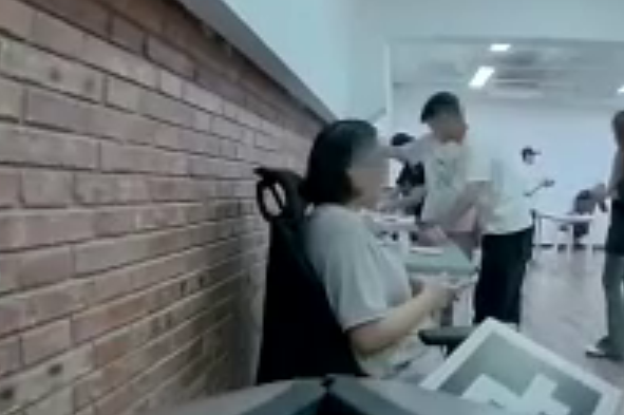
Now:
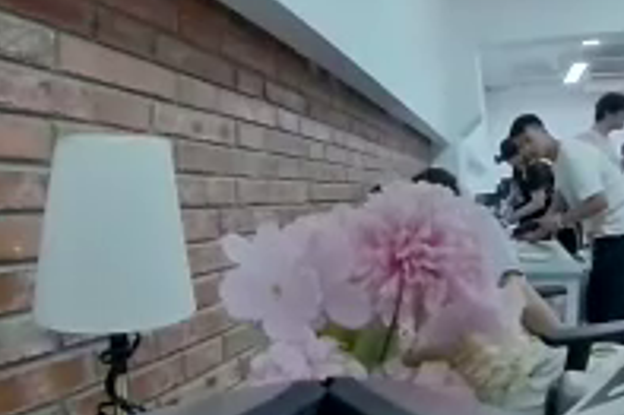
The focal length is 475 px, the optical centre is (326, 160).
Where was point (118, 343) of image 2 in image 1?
out of view
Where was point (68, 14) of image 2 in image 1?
out of view
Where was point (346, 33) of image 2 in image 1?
out of view
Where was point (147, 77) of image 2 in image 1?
out of view
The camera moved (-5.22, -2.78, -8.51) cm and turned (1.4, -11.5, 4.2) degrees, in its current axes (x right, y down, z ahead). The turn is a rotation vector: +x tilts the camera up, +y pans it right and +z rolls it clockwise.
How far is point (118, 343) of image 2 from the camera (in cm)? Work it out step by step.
In image 1: out of view, so can't triangulate
Depth by eye ~ 43.2 cm
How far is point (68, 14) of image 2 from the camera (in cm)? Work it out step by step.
In image 1: out of view, so can't triangulate
Depth by eye ~ 55.3 cm
